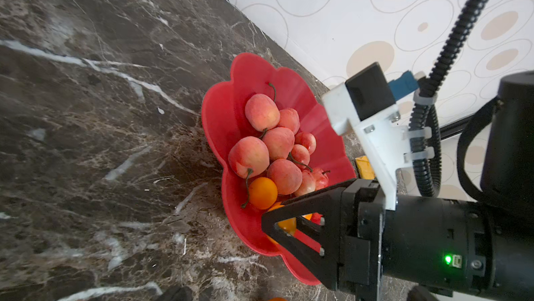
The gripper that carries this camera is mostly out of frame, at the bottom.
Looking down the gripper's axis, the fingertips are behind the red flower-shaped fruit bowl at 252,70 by 8.8 inches.
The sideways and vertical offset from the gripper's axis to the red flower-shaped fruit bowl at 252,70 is 2.0 inches left and 2.6 inches up.
